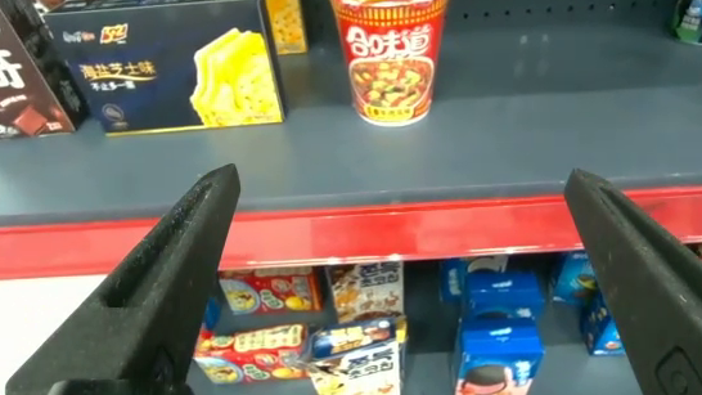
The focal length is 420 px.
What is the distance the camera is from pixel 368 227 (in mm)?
289

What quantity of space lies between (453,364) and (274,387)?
255 mm

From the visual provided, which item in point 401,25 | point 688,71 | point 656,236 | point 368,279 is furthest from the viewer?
point 368,279

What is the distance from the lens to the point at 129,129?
0.37m

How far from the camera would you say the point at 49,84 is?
36.1 cm

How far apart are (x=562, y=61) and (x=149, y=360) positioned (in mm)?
462

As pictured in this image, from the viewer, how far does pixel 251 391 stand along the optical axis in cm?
60.7

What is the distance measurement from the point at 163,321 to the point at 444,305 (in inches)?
25.81

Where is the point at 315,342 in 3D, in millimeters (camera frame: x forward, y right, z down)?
(481, -39, 164)

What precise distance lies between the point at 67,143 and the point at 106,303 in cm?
36.2

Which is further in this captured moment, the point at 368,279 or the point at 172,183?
the point at 368,279

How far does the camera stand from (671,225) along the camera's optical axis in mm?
286

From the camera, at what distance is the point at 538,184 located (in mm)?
289

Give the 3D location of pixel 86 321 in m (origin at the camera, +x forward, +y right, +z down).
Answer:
(0.076, -0.046, 0.022)

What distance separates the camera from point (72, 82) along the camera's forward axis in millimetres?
388

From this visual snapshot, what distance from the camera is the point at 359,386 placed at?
0.52 metres

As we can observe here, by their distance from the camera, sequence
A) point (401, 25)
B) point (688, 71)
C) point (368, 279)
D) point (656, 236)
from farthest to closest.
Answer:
point (368, 279) → point (688, 71) → point (401, 25) → point (656, 236)

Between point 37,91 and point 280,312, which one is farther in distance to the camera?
point 280,312

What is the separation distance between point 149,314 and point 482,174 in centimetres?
25.9

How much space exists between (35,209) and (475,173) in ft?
1.03

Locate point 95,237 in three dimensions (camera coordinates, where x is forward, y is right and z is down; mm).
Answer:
(306, -179, 28)

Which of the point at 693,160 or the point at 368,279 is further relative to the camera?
the point at 368,279

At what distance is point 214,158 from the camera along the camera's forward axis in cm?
33.9
